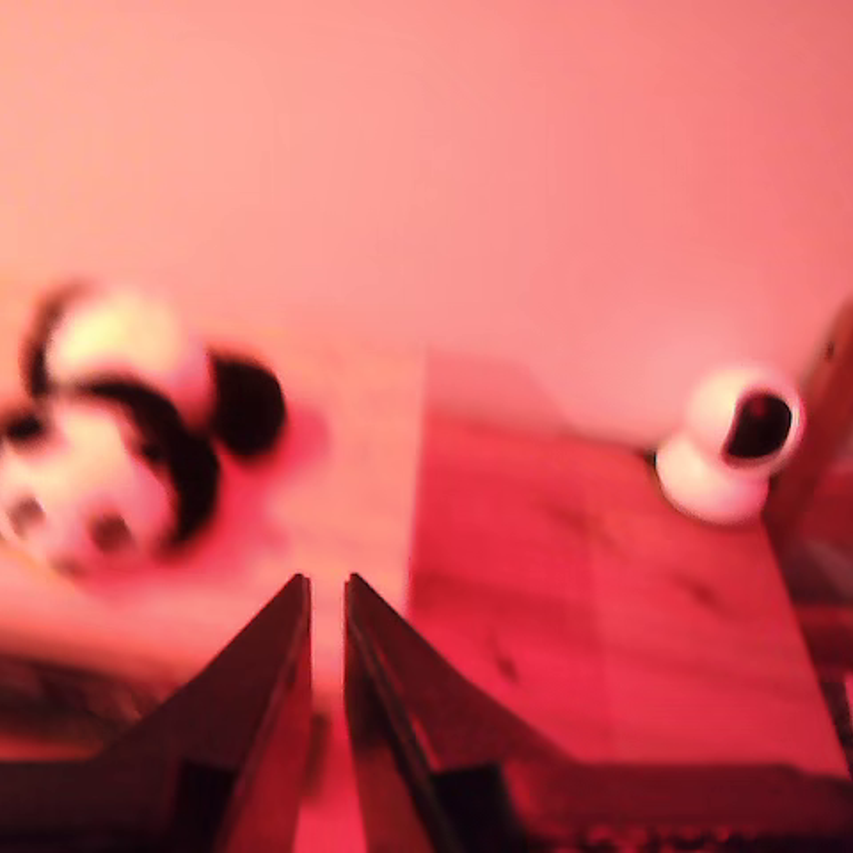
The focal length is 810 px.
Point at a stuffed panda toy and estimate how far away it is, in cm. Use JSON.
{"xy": [95, 475], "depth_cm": 34.6}
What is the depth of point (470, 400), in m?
0.727
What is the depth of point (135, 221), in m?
0.671
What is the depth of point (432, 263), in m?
0.651
